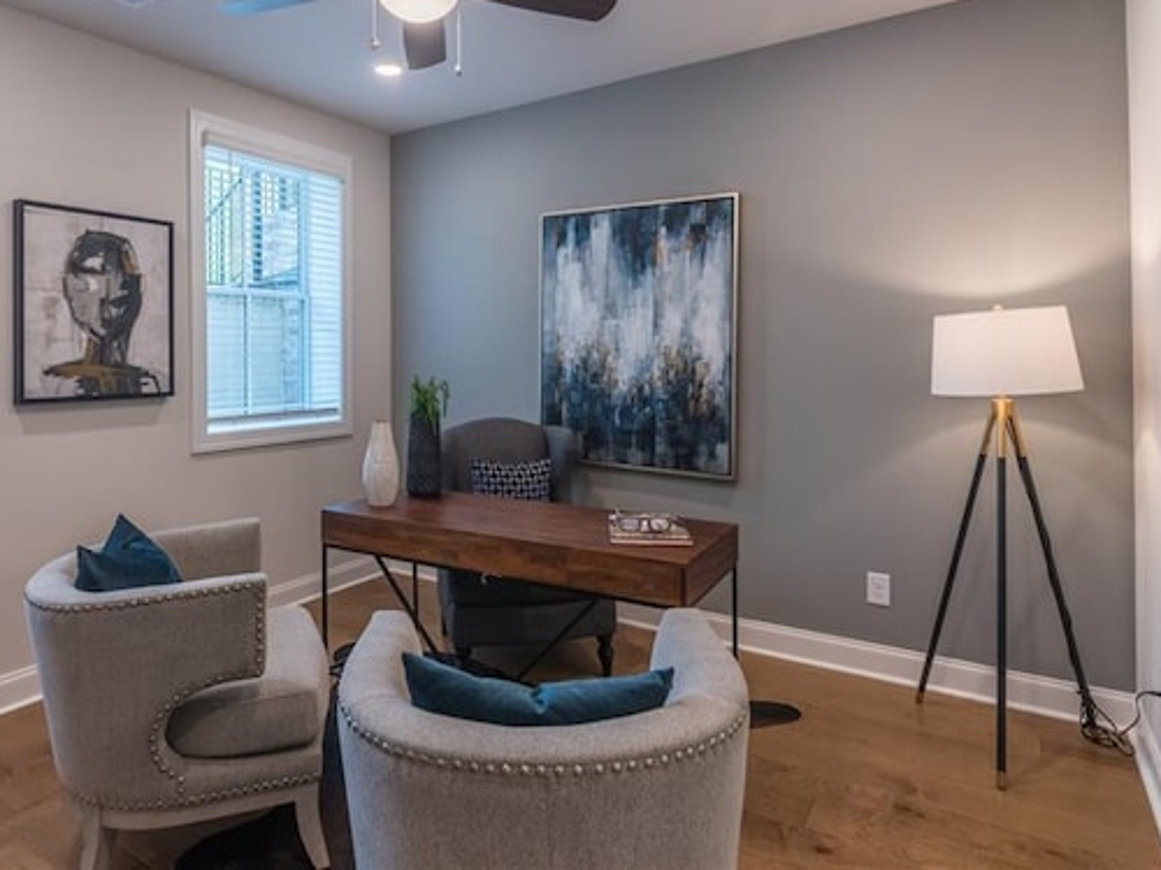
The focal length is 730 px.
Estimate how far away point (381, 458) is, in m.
2.822
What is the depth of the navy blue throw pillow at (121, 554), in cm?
190.3
